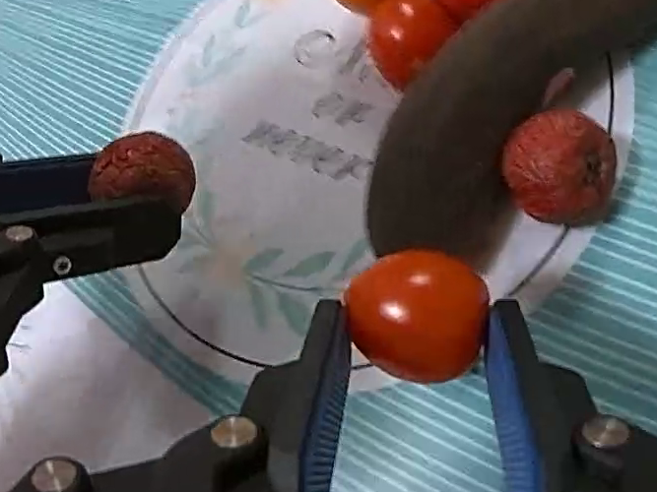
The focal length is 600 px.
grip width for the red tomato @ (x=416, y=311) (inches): 1.1
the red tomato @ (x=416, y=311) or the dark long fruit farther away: dark long fruit
